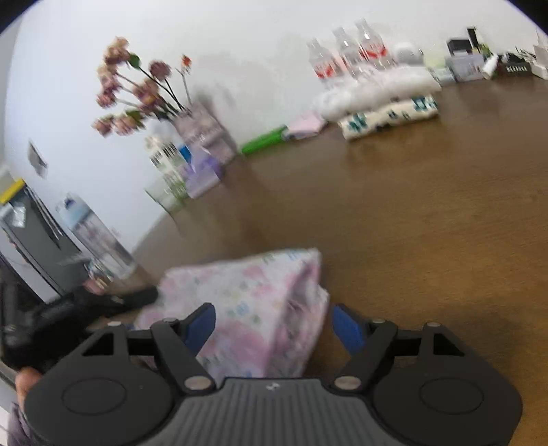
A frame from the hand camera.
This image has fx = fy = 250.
Is pixel (450,136) out past 10 cm from the camera?
yes
Checking: how far is pixel (471,301) from my camera right now?
approximately 12.0 cm
For pixel (126,142) and pixel (202,52), whose distance to the camera is larger?
pixel (126,142)
From where the camera stands, is pixel (133,57) or pixel (325,290) closer?
pixel (325,290)
Calculate the distance from pixel (202,52) to pixel (203,323).
approximately 85.7 cm
5 cm: is pixel (203,323) farther than that from the camera?
yes
What is the direct line distance between pixel (325,290) and pixel (126,142)?
approximately 123.5 cm
